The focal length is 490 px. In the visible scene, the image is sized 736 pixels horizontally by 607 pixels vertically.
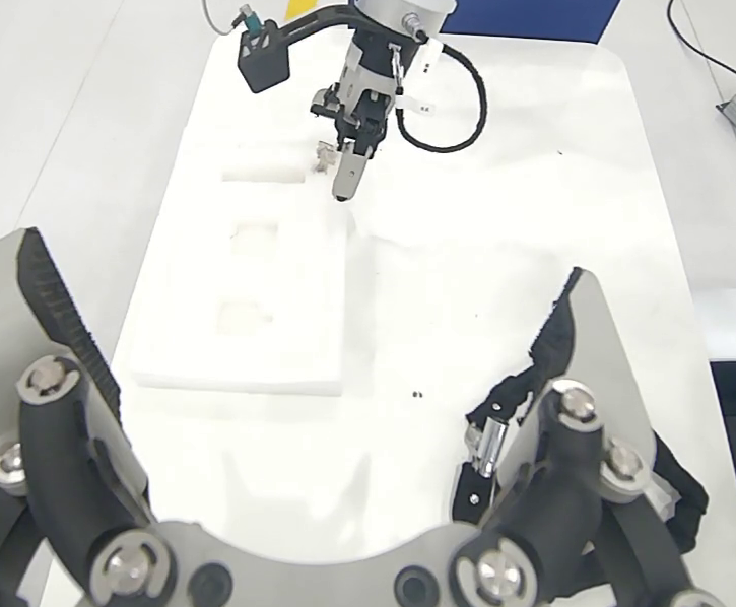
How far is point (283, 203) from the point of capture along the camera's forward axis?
531 mm

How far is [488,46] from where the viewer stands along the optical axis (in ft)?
2.253

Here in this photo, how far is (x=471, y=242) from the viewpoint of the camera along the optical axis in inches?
21.92

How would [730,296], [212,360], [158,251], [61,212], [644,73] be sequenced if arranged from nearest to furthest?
[212,360] → [158,251] → [730,296] → [61,212] → [644,73]

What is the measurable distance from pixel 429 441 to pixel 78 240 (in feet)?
3.674

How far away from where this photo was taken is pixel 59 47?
57.09 inches

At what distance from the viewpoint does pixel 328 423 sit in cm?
46.9

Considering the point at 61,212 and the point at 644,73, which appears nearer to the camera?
the point at 61,212

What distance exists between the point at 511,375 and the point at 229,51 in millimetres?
578

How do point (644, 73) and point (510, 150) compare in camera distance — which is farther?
point (644, 73)

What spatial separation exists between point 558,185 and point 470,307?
0.203 m

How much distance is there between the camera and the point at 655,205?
1.937 feet

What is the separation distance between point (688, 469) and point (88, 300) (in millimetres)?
1183

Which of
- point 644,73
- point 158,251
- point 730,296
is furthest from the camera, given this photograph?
point 644,73

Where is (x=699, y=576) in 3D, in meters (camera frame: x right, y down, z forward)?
(0.276, 0.227, 0.437)

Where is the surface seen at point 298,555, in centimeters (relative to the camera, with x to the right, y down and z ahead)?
(-5.8, 21.0, 42.3)

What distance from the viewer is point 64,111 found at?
4.417ft

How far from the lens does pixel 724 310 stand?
2.783 ft

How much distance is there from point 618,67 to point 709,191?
89.6cm

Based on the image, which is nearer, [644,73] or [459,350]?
[459,350]

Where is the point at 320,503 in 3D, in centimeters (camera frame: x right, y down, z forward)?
(-4.2, 17.4, 44.1)

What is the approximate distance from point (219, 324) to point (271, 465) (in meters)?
0.139

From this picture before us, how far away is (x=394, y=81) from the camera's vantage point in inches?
15.41
